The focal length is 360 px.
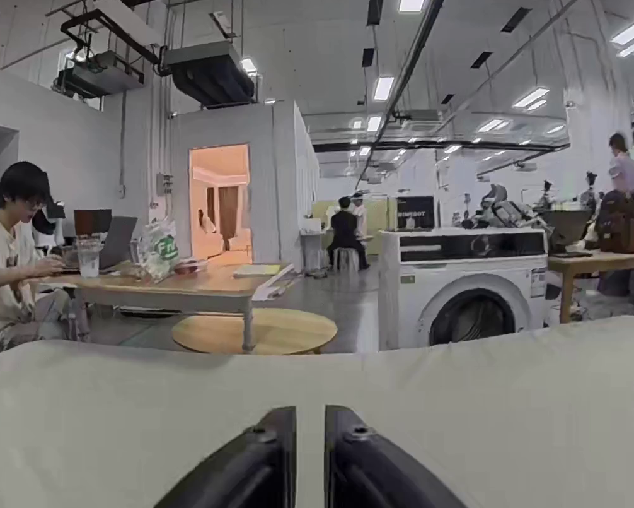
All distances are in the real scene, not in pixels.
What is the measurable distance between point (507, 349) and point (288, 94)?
8.00m

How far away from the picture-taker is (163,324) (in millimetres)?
3152

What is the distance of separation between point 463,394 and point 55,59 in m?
6.67

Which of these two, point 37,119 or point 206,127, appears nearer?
point 37,119

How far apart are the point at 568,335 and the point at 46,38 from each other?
7.11 metres

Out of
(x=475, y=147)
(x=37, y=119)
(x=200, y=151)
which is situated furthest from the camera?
(x=475, y=147)

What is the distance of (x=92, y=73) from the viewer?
13.971ft

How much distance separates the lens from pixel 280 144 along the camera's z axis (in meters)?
6.07

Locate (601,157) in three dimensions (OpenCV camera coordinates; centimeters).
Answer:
(497.4, -165.8, 486.1)

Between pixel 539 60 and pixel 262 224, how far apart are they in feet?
21.69

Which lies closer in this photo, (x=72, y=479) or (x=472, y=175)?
(x=72, y=479)

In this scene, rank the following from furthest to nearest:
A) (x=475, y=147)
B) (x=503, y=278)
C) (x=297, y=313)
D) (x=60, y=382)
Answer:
(x=475, y=147) → (x=297, y=313) → (x=503, y=278) → (x=60, y=382)

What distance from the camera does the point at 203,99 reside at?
5.57m

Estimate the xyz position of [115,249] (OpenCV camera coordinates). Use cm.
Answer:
(-79.0, -1.6, 127.0)

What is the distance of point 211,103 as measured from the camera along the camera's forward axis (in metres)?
5.83

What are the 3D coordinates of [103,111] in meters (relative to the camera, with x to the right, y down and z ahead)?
(-3.684, -2.472, 5.181)

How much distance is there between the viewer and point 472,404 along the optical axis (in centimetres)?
56.4

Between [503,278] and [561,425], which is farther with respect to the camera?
[503,278]

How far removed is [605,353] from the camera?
66.4cm

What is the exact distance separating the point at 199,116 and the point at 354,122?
11.641 ft

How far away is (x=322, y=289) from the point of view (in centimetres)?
488.7

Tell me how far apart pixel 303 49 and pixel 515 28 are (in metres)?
4.91

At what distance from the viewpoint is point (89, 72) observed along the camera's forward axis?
4.22 meters
